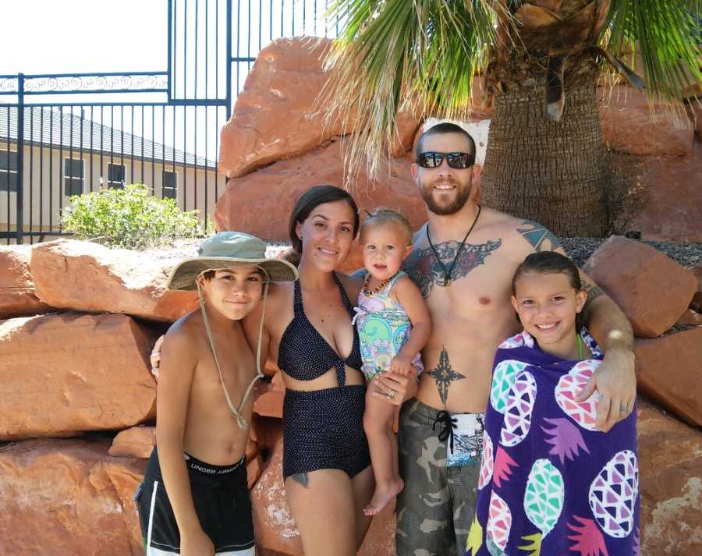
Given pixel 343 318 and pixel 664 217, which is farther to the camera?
pixel 664 217

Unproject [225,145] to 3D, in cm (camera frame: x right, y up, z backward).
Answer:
(-134, 142, -733)

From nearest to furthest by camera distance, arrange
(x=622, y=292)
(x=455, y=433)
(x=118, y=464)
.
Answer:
(x=455, y=433) < (x=622, y=292) < (x=118, y=464)

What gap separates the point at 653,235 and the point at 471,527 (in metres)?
4.86

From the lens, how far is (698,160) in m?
7.11

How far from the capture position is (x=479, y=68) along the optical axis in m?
4.93

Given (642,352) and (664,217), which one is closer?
(642,352)

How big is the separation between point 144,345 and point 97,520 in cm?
118

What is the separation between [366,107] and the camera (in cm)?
405

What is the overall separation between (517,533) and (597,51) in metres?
3.12

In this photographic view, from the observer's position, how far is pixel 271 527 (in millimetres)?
4078

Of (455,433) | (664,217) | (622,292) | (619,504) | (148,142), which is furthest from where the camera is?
(148,142)

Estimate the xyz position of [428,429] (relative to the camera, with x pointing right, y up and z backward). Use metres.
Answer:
(0.33, -0.65, -2.95)

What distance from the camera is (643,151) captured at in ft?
23.4

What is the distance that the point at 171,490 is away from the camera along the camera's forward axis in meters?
2.62

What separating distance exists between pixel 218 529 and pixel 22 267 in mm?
2660

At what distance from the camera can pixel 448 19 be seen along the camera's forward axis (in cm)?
394

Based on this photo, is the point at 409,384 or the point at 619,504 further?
the point at 409,384

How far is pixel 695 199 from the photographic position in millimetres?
6844

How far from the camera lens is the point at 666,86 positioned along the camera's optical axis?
4320 millimetres

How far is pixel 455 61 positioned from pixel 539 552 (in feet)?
9.91

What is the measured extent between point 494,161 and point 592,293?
204 cm

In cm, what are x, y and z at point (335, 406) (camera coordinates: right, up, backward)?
(-7, -55, -292)
